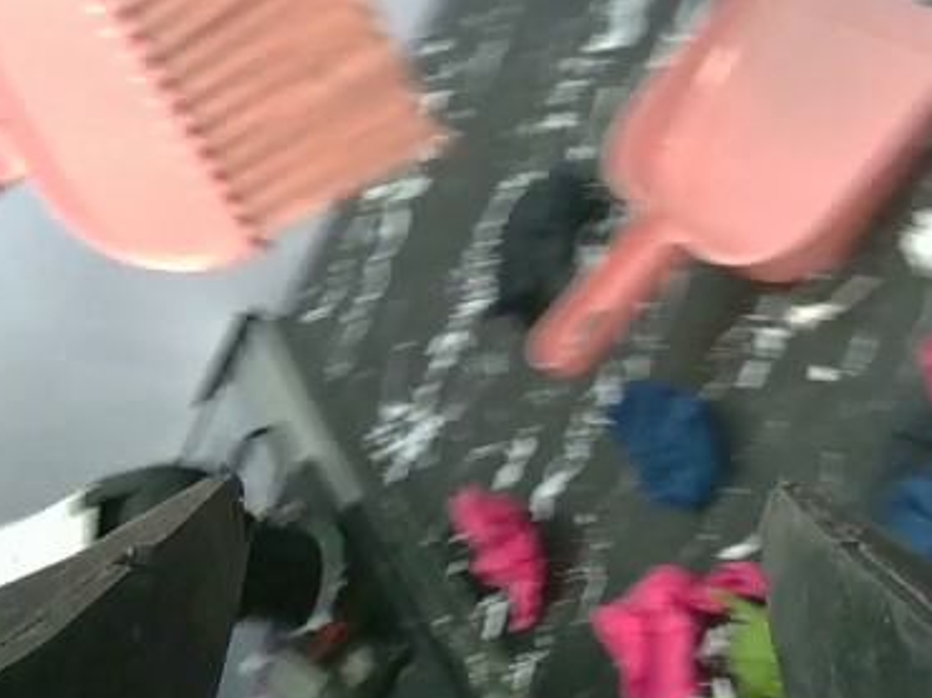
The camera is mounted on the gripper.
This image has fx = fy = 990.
1. If the pink dustpan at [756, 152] were knocked straight sideways toward the farther of the photo's left and right edges, which edge would it head for, left or right?
left
2. A person stands in front of the camera, facing it. Which of their hands, left or right, is farther from the pink dustpan?
right
